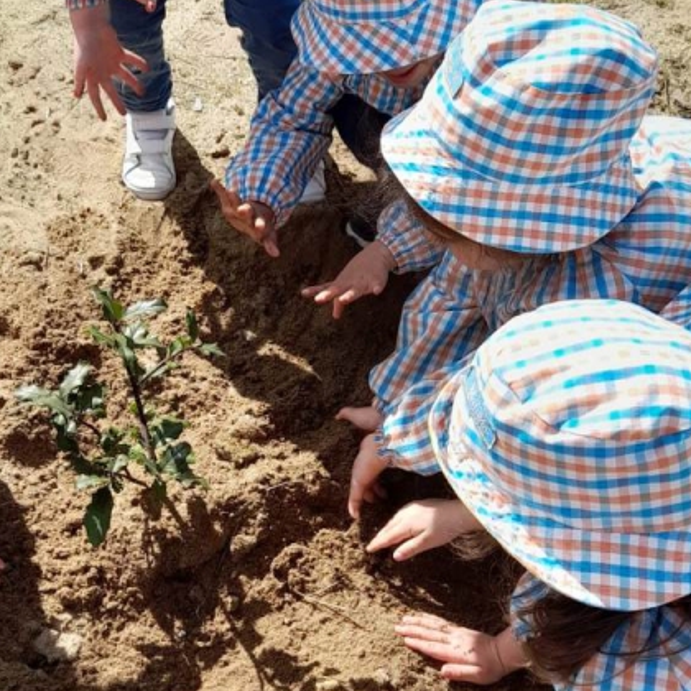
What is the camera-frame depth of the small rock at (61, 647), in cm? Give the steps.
Edges: (32, 642), (81, 649)
True size across the line of sight ≈ 11.5 cm
Size in pixels = √((81 - 32)² + (649 - 642)²) = 49 px
Focal length ≈ 1080 px
Distance = focal length · true size / size in pixels = 1080 · 11.5 / 49 = 253.5 cm
